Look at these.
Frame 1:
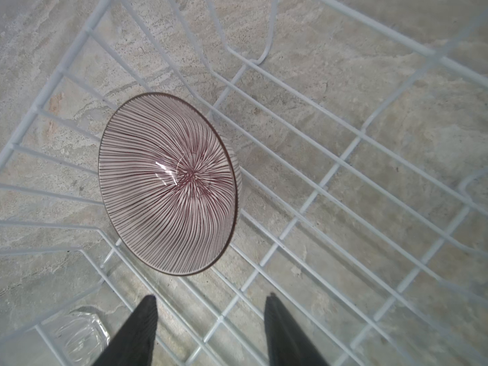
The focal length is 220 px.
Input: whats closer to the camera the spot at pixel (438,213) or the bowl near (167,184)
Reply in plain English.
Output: Pretty sure it's the bowl near (167,184).
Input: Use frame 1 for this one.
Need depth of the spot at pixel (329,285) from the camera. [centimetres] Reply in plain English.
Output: It's 19.9 cm away.
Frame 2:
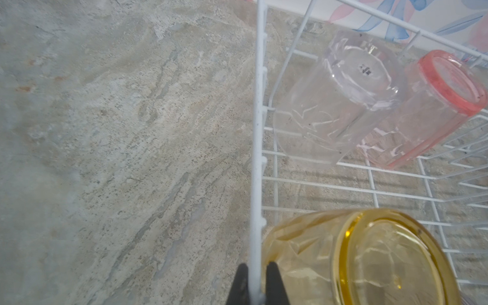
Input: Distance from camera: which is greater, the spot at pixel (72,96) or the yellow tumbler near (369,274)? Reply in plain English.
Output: The spot at pixel (72,96) lies farther out.
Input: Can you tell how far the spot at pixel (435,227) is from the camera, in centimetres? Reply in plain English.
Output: Around 25.3 cm.
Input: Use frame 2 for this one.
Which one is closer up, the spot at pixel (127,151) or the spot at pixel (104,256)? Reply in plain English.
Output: That's the spot at pixel (104,256).
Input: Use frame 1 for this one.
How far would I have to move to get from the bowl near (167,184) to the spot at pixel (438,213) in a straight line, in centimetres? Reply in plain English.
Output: About 21.6 cm, straight-line.
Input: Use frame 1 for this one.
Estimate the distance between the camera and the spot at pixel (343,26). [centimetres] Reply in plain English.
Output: 22.1 cm from the camera.
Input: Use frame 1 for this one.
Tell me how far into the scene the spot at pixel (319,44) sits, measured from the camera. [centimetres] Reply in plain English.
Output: Around 22.1 cm.
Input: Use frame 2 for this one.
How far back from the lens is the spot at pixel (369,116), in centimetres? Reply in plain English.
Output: 14.6 cm, roughly.
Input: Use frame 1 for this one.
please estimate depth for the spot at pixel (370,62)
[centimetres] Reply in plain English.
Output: About 21.6 cm from the camera.
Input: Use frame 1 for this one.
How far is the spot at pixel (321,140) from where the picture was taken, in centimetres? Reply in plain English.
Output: That's 21.2 cm.
